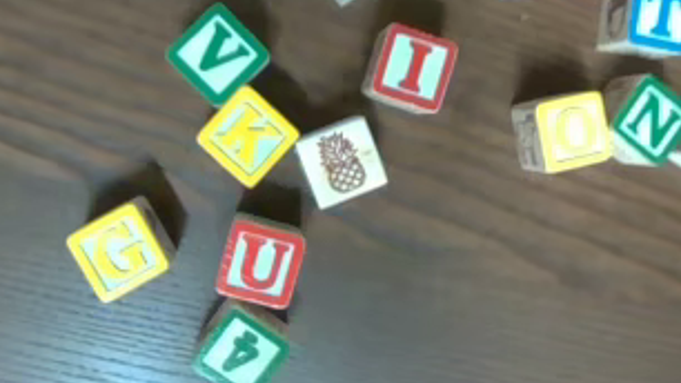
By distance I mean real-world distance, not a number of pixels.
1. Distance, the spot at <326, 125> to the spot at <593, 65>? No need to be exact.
around 128 mm
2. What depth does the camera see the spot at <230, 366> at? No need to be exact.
around 295 mm
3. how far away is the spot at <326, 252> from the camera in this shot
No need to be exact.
around 326 mm
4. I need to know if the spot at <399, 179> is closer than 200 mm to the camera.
no
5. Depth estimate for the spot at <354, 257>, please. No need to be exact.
around 328 mm
